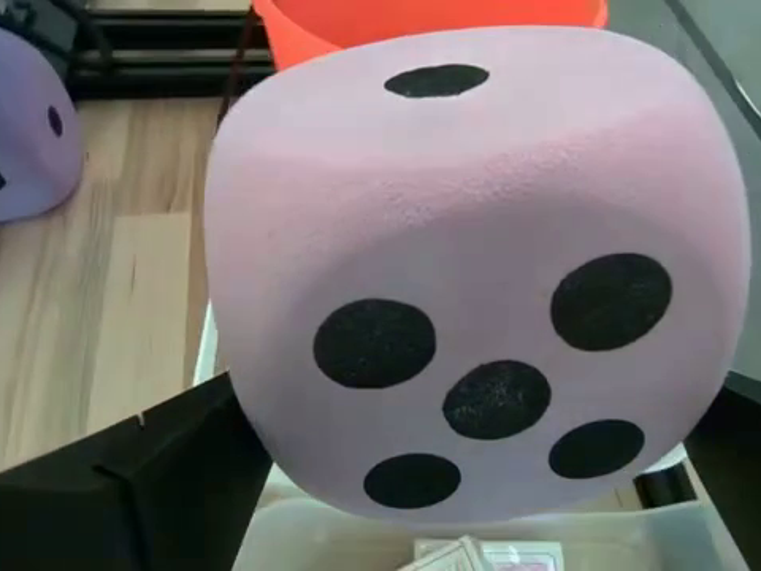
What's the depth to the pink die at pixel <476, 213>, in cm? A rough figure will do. 6
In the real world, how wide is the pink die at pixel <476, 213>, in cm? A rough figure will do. 7
